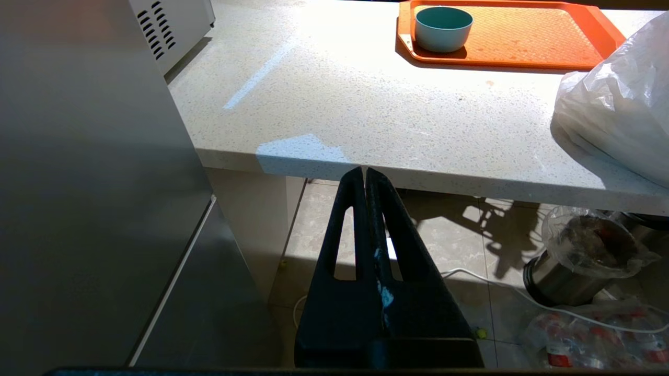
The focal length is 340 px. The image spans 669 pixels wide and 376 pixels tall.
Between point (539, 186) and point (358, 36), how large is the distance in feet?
1.366

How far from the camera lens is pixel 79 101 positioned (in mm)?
254

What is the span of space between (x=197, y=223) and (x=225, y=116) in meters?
0.160

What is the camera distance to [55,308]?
0.247 meters

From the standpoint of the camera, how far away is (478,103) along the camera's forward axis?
0.480 m

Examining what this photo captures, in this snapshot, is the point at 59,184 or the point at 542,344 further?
the point at 542,344

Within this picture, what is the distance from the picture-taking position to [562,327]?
1061 mm

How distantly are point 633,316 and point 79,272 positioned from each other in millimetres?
1417

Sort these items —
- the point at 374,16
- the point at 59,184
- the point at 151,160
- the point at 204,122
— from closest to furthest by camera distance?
the point at 59,184
the point at 151,160
the point at 204,122
the point at 374,16

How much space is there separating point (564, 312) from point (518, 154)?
0.973 metres

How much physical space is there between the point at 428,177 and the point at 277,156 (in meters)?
0.186

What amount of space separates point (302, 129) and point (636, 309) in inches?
49.31

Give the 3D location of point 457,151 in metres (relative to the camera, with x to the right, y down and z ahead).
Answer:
(0.152, -0.050, 0.422)

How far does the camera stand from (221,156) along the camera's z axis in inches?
17.51

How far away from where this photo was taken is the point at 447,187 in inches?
16.33

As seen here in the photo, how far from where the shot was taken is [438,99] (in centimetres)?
49.2

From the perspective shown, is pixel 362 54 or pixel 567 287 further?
pixel 567 287

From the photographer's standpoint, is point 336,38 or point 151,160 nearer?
point 151,160

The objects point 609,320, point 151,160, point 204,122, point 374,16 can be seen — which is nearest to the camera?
point 151,160

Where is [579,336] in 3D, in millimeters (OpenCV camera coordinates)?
(748, 441, 1033)

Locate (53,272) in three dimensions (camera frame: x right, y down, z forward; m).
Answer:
(-0.200, 0.058, 0.244)

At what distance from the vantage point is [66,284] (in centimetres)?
25.5

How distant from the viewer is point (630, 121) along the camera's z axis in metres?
0.391
